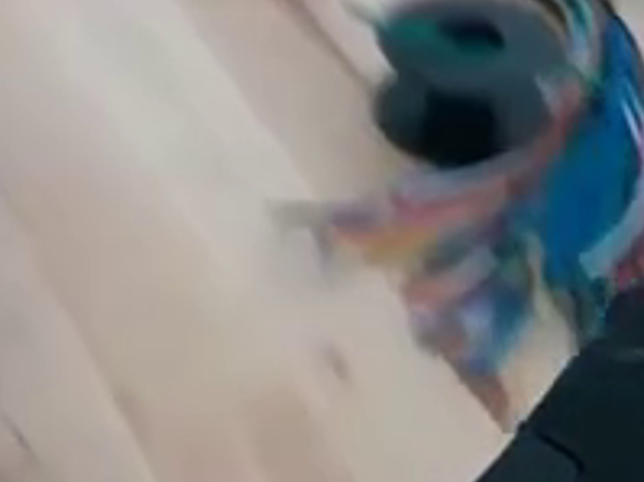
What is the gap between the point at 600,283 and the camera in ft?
1.07

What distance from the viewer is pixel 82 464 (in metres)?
0.29

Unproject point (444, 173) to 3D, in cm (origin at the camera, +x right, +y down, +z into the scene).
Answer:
(4.4, -2.4, 37.2)

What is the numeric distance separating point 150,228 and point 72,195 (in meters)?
0.03

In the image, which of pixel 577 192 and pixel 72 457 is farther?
pixel 577 192

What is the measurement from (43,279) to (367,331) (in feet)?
0.30

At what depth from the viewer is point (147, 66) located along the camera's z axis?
1.318ft

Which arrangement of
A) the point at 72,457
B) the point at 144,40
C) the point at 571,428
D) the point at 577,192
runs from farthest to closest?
the point at 144,40 → the point at 577,192 → the point at 72,457 → the point at 571,428

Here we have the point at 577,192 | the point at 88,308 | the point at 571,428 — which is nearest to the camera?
the point at 571,428

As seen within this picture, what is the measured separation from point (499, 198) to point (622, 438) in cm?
28.7

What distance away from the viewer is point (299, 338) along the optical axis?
1.050 feet

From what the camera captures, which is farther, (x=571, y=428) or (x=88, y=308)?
(x=88, y=308)

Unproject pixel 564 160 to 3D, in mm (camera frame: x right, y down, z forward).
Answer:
(86, -28, 364)

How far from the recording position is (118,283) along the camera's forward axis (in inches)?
12.99

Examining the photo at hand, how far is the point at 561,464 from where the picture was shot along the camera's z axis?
68 mm

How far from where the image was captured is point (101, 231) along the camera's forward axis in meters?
0.34

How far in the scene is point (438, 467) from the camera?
0.29 metres

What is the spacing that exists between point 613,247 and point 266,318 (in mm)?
111

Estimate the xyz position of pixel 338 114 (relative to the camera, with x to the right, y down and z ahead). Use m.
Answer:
(0.007, -0.047, 0.393)

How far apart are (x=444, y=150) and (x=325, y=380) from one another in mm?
107

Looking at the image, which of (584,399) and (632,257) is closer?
(584,399)

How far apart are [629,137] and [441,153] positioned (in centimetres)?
6.9

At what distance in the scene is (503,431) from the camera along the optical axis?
30.2cm
